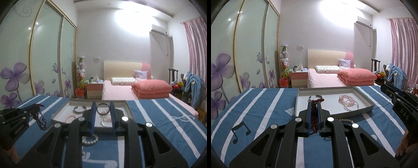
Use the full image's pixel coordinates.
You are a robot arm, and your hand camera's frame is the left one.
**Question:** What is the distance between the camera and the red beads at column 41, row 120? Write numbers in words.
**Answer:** twenty-five centimetres

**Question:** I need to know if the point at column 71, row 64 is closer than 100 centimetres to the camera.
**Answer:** no

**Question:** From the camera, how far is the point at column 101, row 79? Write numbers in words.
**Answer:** two hundred thirty-eight centimetres

